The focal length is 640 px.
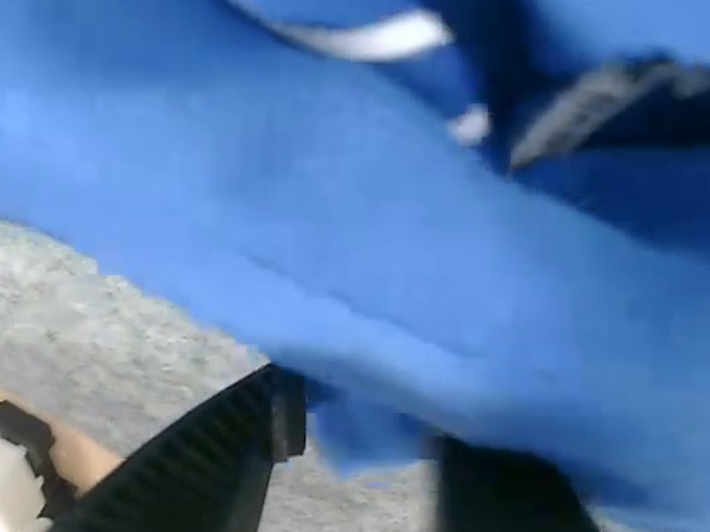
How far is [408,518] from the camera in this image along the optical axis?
0.505 ft

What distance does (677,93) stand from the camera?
8.0cm

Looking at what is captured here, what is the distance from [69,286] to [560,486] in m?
0.098

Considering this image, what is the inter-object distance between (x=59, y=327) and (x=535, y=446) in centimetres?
10.1

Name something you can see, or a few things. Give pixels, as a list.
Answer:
- blue shirt (342, 195)

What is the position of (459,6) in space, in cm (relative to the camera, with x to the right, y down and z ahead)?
(1.3, -3.2, 7.9)

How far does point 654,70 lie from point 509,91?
17mm

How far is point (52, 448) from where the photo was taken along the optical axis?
183 mm

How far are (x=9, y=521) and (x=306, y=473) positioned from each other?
88 millimetres

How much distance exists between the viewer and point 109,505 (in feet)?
0.282

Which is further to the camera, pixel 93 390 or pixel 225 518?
pixel 93 390

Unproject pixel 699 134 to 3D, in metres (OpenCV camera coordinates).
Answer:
(0.044, -0.017, 0.083)

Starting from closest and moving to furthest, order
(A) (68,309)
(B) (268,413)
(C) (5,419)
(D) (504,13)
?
(D) (504,13) → (B) (268,413) → (A) (68,309) → (C) (5,419)

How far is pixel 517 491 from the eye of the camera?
0.092 metres

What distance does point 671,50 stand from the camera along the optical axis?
0.077 meters

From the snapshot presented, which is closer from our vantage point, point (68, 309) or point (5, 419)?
point (68, 309)

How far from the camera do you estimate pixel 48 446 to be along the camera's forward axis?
179 mm

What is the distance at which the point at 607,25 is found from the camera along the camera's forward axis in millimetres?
77
